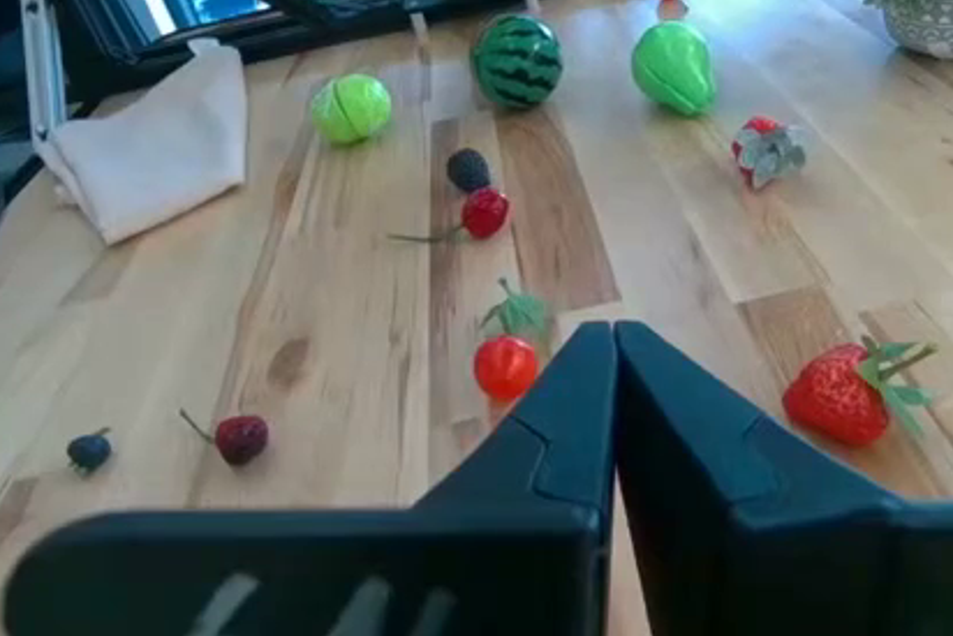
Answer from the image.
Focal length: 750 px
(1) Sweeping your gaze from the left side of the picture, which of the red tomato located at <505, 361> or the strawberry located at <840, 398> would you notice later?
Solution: the strawberry
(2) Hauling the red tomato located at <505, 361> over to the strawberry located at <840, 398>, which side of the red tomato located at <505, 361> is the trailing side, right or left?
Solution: left
